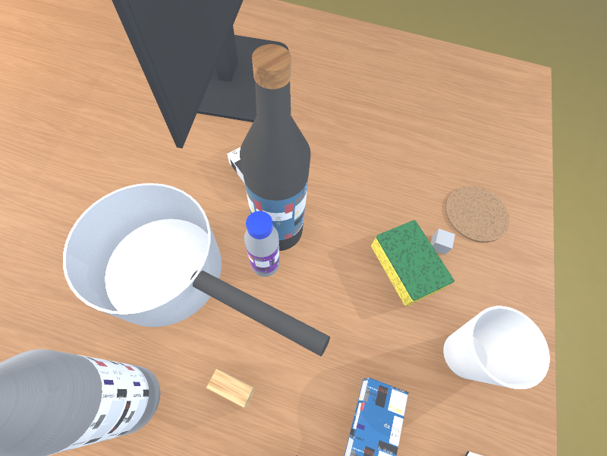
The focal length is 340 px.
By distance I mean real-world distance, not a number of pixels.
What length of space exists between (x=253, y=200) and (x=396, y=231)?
0.722 feet

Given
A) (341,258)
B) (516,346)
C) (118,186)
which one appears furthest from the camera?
(118,186)

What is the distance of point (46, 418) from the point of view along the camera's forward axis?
9.17 inches

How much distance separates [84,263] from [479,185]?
613mm

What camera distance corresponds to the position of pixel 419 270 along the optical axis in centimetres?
47.0

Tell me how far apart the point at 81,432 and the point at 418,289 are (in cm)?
38.9

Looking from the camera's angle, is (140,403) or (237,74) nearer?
(140,403)

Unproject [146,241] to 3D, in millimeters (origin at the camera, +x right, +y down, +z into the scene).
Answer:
(-234, 20, 505)

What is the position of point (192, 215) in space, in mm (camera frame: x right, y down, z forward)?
(-162, -18, 493)

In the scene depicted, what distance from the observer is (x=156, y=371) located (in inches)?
17.06

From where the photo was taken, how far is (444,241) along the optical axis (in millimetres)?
506

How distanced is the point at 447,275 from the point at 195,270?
35.6 centimetres

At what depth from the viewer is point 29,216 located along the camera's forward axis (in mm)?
517

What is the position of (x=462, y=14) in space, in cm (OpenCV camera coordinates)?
(88.1, -118.4, 187.8)

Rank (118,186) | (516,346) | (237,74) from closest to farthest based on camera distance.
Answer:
(516,346) → (118,186) → (237,74)

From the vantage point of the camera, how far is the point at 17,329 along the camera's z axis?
0.447 metres

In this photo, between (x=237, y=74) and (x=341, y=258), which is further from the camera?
(x=237, y=74)

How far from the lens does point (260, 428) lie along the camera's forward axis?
0.412m

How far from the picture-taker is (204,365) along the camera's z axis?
439 millimetres

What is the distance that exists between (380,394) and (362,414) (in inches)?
1.24

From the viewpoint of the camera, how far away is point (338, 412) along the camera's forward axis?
1.388 ft

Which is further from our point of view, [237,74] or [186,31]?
[237,74]

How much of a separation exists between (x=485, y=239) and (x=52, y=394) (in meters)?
0.560
